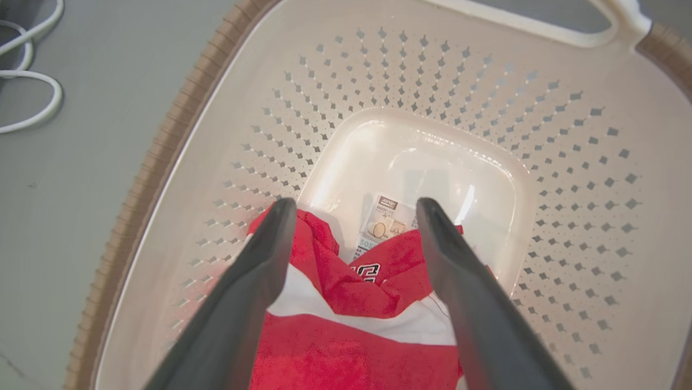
From the label at (384, 221) to the spot at (18, 151) it is 446 millimeters.
Of the spot at (338, 78) and the label at (384, 221), the one in front from the camera's view is the spot at (338, 78).
The spot at (535, 176) lies at a distance from the spot at (51, 325) of about 500 millimeters.
